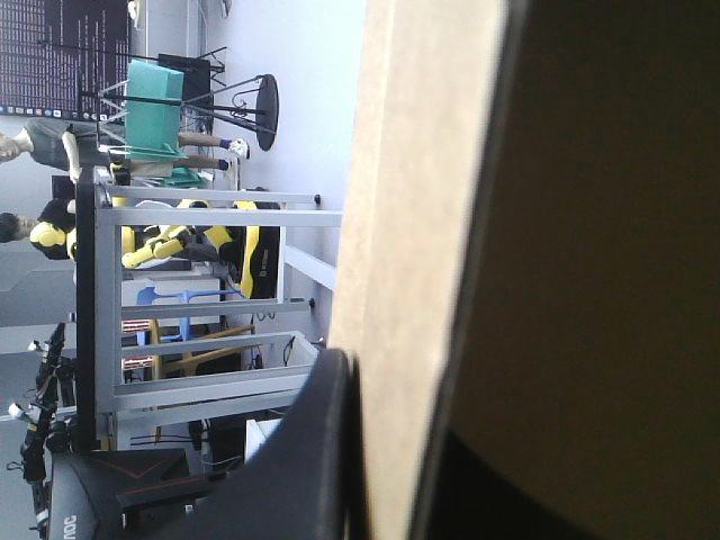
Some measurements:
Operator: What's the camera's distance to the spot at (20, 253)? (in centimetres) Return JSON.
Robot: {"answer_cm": 427.0}
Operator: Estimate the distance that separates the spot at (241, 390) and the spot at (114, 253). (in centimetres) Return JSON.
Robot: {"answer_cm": 66.1}
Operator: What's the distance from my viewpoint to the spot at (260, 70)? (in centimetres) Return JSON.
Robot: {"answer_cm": 335.6}
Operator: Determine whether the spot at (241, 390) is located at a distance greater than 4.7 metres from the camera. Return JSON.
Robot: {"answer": false}
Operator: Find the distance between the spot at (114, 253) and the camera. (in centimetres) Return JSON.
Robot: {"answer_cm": 152.3}
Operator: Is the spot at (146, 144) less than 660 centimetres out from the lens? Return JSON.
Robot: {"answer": true}
